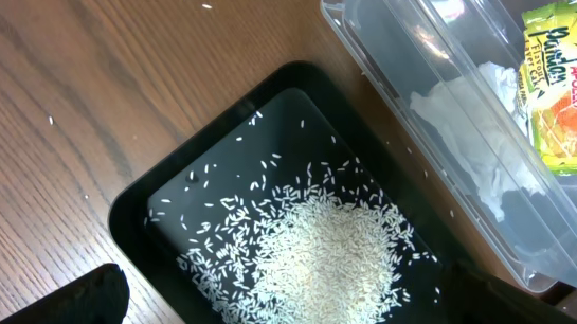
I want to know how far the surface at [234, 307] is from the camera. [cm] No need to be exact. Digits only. 27
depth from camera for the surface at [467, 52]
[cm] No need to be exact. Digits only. 32
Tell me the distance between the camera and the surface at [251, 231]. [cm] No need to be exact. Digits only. 28
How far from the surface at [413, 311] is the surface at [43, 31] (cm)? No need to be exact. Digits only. 38
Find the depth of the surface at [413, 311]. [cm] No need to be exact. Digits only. 30
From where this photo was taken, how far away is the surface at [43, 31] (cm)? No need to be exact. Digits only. 26
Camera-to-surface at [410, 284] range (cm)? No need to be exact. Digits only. 30
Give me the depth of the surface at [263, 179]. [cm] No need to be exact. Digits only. 28
